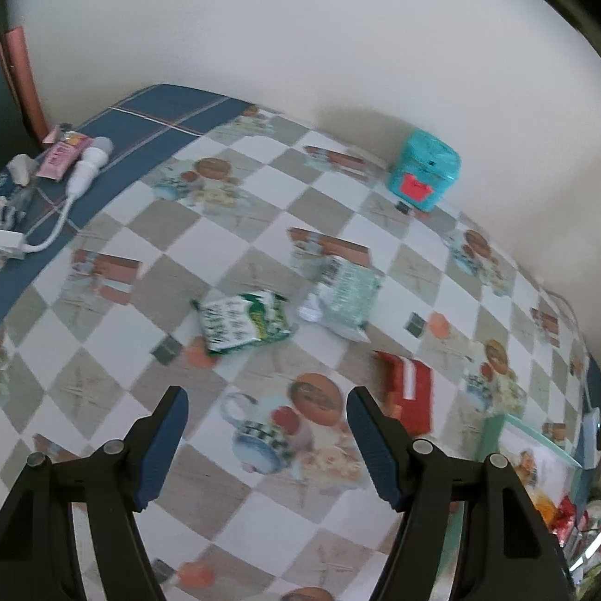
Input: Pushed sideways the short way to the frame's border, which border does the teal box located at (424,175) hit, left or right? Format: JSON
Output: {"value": "right"}
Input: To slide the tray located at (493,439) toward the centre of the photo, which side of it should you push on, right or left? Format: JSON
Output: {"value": "right"}
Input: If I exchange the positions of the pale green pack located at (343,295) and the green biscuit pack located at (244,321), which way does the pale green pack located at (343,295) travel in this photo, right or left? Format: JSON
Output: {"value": "left"}
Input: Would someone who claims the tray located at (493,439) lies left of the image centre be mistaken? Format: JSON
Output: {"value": "yes"}
